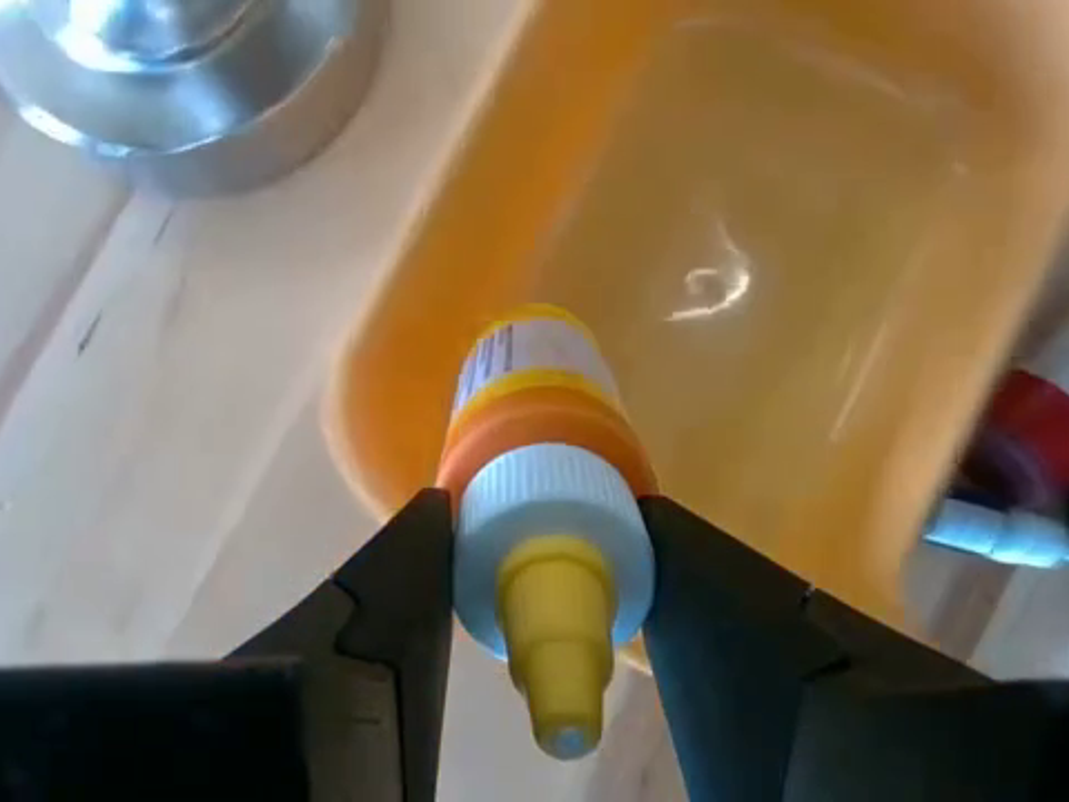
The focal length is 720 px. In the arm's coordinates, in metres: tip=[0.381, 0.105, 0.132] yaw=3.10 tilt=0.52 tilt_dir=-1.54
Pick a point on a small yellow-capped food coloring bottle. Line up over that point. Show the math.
Small yellow-capped food coloring bottle: pixel (546, 502)
Where the gripper would land: (566, 533)
Gap right in the image: about -0.003 m
Gap up in the image: about 0.004 m
Image right, in the arm's axes = (cos(yaw), sin(yaw)) = (cos(3.10), sin(3.10)) = (-0.999, 0.042)
Image up, in the arm's axes = (-sin(yaw), cos(yaw)) = (-0.042, -0.999)
Move = gap right * image right + gap up * image up = -0.003 * (-0.999, 0.042) + 0.004 * (-0.042, -0.999) = (0.003, -0.004) m
Target = tip + move = (0.381, 0.105) + (0.003, -0.004) = (0.384, 0.101) m
Length of the move = sqrt(0.003^2 + (-0.004)^2) = 0.005 m
Lined up before moving (within 0.02 m)? 0.005 < 0.02, so yes
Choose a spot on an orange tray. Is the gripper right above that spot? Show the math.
Orange tray: pixel (829, 290)
Where the gripper would land: (566, 533)
Gap right in the image: about 0.091 m
Gap up in the image: about 0.076 m
Image right, in the arm's axes = (cos(yaw), sin(yaw)) = (cos(3.10), sin(3.10)) = (-0.999, 0.042)
Image up, in the arm's axes = (-sin(yaw), cos(yaw)) = (-0.042, -0.999)
Move = gap right * image right + gap up * image up = 0.091 * (-0.999, 0.042) + 0.076 * (-0.042, -0.999) = (-0.094, -0.072) m
Target = tip + move = (0.381, 0.105) + (-0.094, -0.072) = (0.287, 0.033) m
Length of the move = sqrt((-0.094)^2 + (-0.072)^2) = 0.118 m
Lined up (within 0.02 m)? 0.118 >= 0.02, so no
